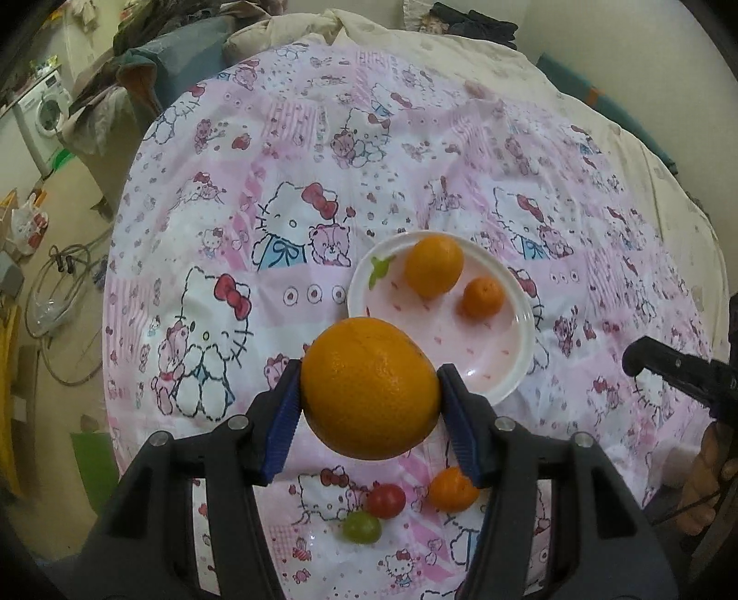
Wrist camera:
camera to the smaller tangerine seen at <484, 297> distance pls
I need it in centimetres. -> 27.5 centimetres
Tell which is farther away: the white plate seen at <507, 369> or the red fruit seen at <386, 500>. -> the white plate
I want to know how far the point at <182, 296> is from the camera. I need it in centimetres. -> 22.2 centimetres
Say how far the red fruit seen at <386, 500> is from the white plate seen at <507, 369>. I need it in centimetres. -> 16.7 centimetres
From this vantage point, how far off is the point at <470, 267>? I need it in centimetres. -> 31.4 centimetres
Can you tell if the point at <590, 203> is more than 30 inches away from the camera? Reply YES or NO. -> NO
